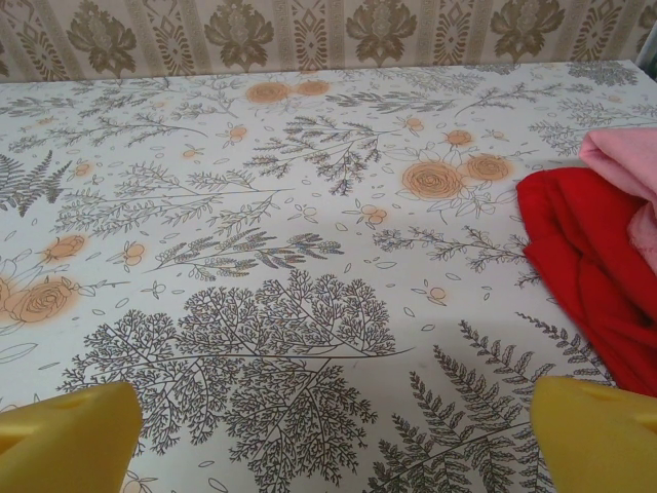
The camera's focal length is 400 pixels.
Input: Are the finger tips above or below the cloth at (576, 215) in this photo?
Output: The finger tips appear below the cloth at (576, 215) in the photo.
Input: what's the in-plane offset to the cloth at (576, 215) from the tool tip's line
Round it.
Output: 12 centimeters to the right and 0 centimeters up, roughly.
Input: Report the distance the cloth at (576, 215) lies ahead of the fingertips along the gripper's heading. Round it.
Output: Roughly 12 centimeters.
